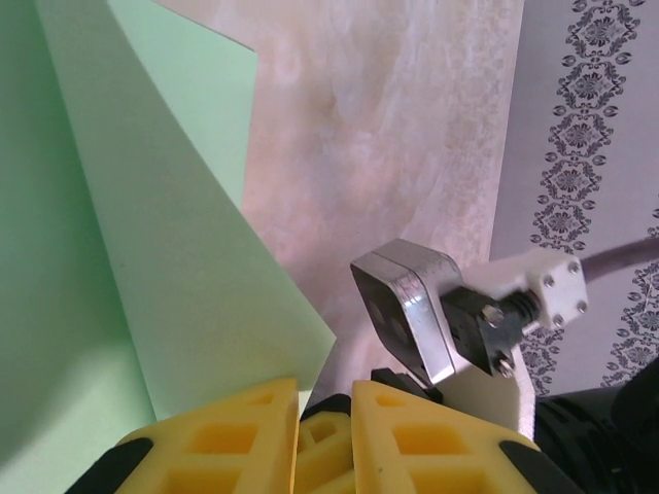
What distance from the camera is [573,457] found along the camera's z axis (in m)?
0.135

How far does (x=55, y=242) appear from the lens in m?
0.085

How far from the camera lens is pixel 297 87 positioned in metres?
0.141

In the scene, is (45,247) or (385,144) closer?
(45,247)

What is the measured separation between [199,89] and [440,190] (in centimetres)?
22.8

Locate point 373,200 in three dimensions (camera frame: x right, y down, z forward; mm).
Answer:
(26, -26, 210)

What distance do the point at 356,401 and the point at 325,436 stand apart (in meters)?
0.070

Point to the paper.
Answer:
(154,257)

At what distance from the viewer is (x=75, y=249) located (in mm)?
89

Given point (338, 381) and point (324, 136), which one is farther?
point (338, 381)

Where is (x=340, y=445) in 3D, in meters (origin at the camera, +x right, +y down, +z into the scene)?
(0.006, 0.066, 0.136)

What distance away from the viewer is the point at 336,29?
154mm

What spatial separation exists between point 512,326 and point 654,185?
0.544m

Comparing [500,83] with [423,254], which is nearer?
[423,254]

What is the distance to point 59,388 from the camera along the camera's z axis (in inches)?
3.62

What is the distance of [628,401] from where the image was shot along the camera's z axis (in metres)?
0.145

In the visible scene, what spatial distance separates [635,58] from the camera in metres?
0.469

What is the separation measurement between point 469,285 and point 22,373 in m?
0.112
